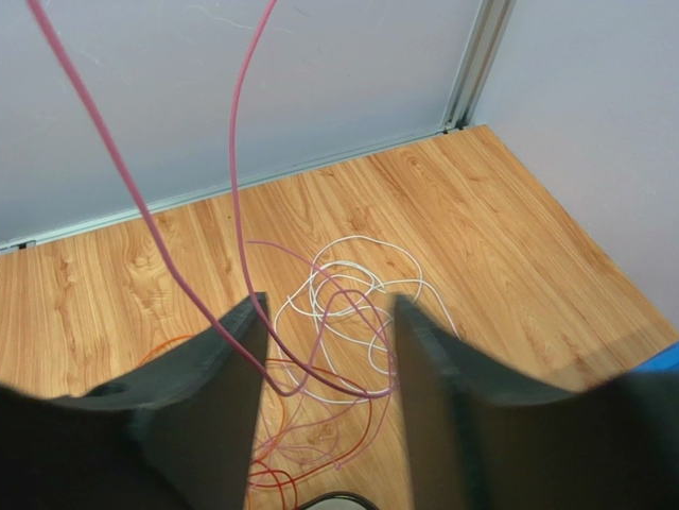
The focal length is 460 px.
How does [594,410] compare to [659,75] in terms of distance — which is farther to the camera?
[659,75]

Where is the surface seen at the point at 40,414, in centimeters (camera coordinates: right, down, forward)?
(-2.7, 1.4, 4.0)

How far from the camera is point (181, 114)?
0.54 metres

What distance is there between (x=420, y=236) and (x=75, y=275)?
40.8 centimetres

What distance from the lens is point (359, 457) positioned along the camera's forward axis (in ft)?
1.38

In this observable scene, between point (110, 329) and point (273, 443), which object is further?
point (110, 329)

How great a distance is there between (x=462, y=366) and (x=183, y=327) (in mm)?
439

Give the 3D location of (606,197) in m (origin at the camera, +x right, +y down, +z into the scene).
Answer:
(0.327, -0.071, 0.563)

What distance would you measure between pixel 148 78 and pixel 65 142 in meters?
0.12

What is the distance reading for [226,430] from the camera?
0.09 m

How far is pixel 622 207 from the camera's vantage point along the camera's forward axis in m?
0.55

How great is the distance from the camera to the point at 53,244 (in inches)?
20.66

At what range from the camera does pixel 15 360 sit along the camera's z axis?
0.44 meters

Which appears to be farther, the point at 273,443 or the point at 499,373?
the point at 273,443

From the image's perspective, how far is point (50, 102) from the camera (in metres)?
0.47

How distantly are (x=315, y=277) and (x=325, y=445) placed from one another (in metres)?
0.18

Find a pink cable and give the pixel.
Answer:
[111,149]

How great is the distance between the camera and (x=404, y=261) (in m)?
0.55
